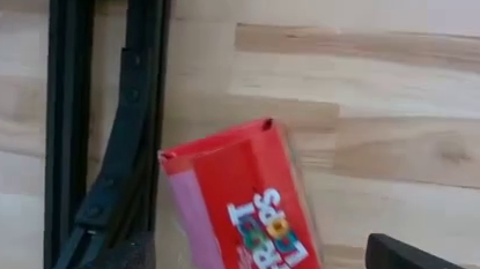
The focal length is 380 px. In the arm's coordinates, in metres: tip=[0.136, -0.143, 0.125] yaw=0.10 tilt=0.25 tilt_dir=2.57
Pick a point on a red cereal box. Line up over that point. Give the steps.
Red cereal box: at (253, 247)
Where the gripper would land: (266, 235)
Offset right in the picture ≈ -0.004 m
Offset up in the picture ≈ -0.005 m
Picture right, in the arm's axes = (cos(yaw), sin(yaw)) = (cos(0.10), sin(0.10)) = (0.995, 0.100)
Picture up, in the arm's axes = (-sin(yaw), cos(yaw)) = (-0.100, 0.995)
Move = offset right × picture right + offset up × picture up = -0.004 × (0.995, 0.100) + (-0.005) × (-0.100, 0.995) = (-0.003, -0.005) m
Goal = tip + move = (0.136, -0.143) + (-0.003, -0.005) = (0.133, -0.148) m
Distance to move = √((-0.003)² + (-0.005)²) = 0.006 m
Lined up before the move (within 0.02 m)? 0.006 < 0.02, so yes
